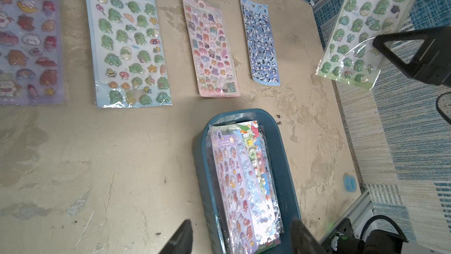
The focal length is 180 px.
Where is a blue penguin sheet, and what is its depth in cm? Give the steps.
Position in the image: (255, 11)
Opposite edges: (254, 2), (266, 84)
Span in pixels = sqrt((266 - 254)^2 + (84 - 2)^2) = 83 px
Real span: about 21.5 cm
Depth = focal length * real span / span in pixels = 180 * 21.5 / 83 = 46.6 cm
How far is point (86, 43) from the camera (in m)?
0.233
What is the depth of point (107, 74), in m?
0.238
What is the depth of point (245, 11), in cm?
43.6
